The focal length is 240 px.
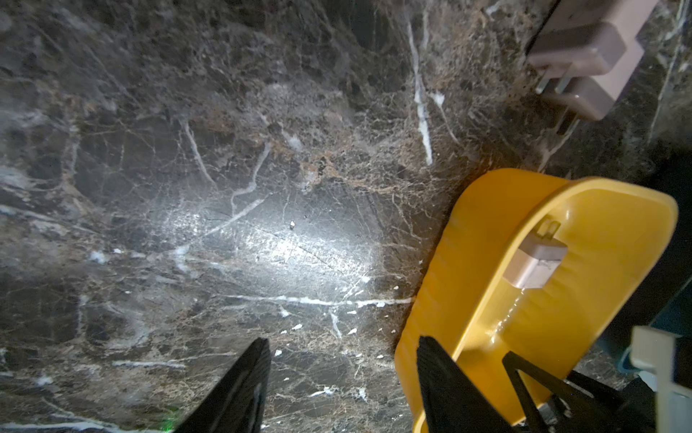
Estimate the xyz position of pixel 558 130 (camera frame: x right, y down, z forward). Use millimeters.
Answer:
(165, -57, 183)

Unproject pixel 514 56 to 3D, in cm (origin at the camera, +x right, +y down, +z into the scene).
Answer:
(11.7, -9.8, 16.3)

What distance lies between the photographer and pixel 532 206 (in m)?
0.134

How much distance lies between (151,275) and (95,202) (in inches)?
2.01

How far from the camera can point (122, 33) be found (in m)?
0.110

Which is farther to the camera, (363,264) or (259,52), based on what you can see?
(363,264)

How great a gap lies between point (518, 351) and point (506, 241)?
20.7 cm

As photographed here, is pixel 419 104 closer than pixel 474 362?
Yes

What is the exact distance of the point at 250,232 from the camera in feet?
0.537

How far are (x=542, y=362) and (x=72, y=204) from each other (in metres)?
0.401

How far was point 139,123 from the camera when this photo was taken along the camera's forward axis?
12.5cm

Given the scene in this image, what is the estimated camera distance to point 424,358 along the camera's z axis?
0.089m

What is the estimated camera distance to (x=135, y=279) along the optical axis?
15.6cm

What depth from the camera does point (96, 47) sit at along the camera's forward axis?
0.109m

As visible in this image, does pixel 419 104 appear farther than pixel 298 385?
No

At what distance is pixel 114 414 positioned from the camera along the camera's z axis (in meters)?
0.193

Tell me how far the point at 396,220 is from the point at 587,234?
171 millimetres
